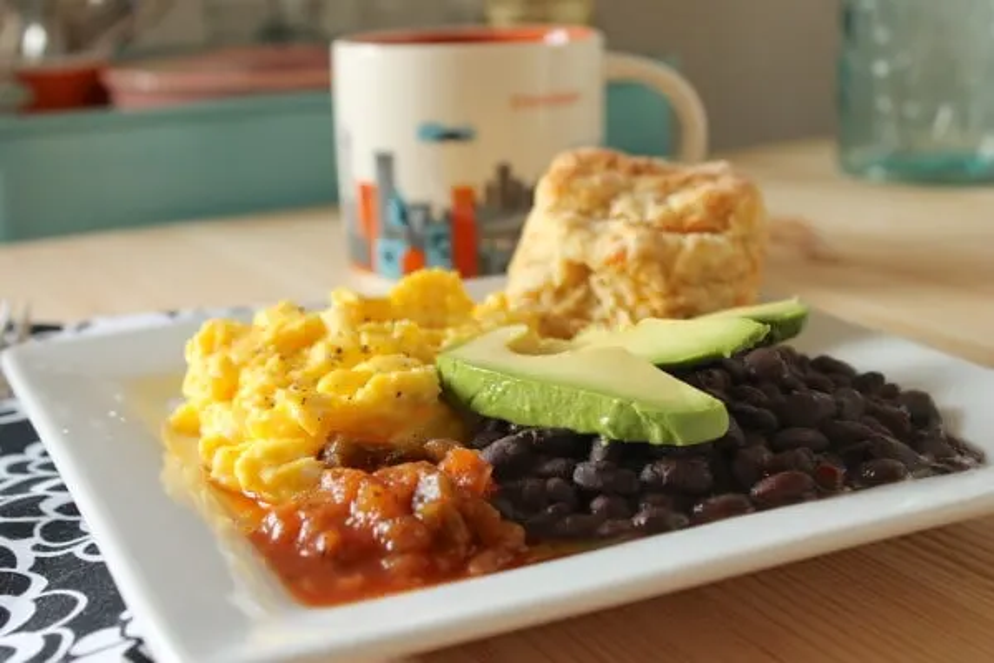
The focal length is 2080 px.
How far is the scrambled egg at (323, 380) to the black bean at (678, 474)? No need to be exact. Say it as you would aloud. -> four inches
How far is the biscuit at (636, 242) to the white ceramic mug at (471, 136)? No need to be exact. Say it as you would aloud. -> five inches
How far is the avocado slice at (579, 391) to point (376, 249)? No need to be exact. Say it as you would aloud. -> nine inches
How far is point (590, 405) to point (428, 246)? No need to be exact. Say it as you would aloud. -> nine inches
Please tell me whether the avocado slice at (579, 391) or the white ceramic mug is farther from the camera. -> the white ceramic mug
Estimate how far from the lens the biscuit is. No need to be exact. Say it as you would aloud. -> twenty-three inches
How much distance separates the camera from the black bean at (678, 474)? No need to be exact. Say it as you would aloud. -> eighteen inches
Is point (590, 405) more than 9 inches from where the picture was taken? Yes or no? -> yes
